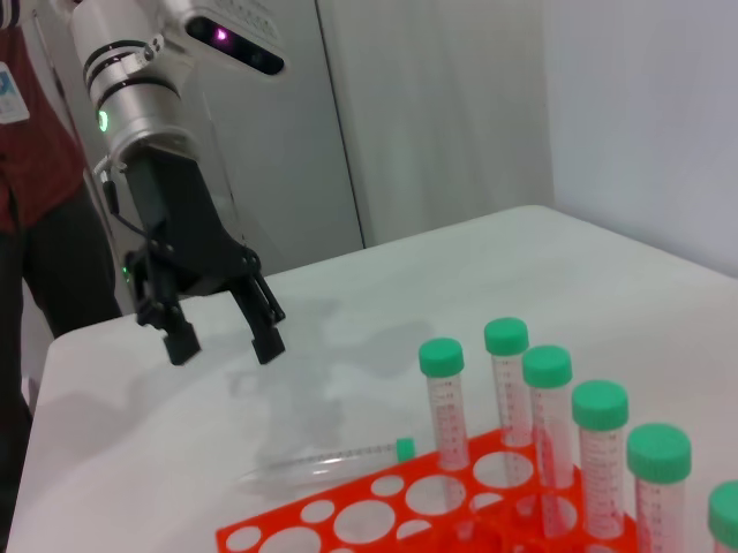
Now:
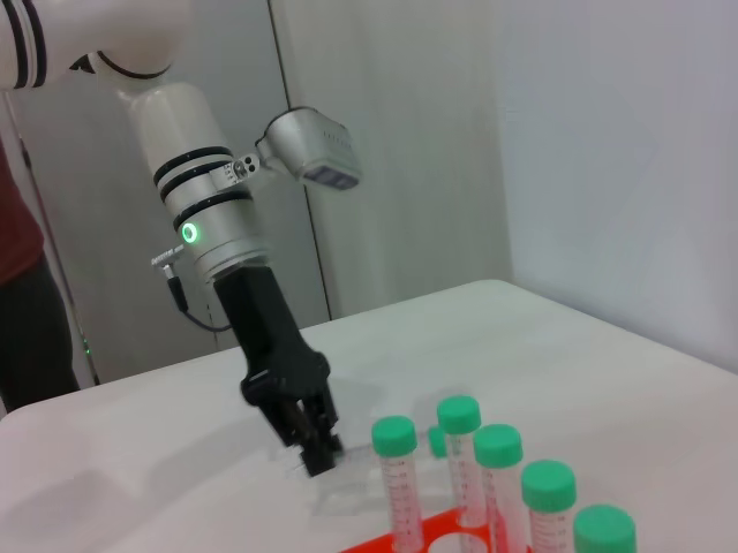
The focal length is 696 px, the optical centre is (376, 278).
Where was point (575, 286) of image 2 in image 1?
[620, 210]
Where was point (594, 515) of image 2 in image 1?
[648, 433]
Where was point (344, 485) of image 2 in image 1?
[386, 407]
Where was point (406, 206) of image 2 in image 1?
[442, 131]
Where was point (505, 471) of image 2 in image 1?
[554, 391]
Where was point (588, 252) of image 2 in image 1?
[634, 175]
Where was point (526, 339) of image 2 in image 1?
[567, 264]
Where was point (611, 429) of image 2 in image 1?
[656, 353]
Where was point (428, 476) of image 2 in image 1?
[474, 397]
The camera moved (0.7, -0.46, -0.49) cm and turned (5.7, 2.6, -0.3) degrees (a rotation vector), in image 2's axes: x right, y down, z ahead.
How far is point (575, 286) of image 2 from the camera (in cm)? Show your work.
Same point in image 1: (620, 210)
Lens distortion: small
Corrected for the turn = (620, 210) rotated by (-5.7, -2.6, 0.3) degrees = (584, 281)
Disparity in x = 584 - 575 = 9 px, too small to triangulate
Depth ≈ 75.4 cm
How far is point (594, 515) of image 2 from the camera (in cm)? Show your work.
Same point in image 1: (648, 433)
Lens distortion: small
Corrected for the turn = (648, 433) rotated by (-5.7, -2.6, 0.3) degrees = (618, 506)
Disparity in x = 618 - 594 = 24 px
Pixels from centre = 618 - 376 = 242 px
Depth = (focal length × move right - pixels from centre × move ahead) / disparity = (696 × 0.7 - 242 × (-0.49)) / 24 = (487.2 - (-118.58)) / 24 = 605.78 / 24 = 25.2 cm
